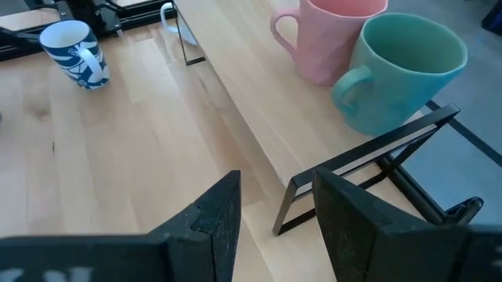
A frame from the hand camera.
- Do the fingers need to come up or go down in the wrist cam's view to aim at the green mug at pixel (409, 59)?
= up
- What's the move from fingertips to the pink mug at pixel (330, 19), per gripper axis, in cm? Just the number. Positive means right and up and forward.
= [6.5, 7.9, 17.1]
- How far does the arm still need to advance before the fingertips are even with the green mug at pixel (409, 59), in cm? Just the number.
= 16.9
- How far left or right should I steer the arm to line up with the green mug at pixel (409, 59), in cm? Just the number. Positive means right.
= 14.6
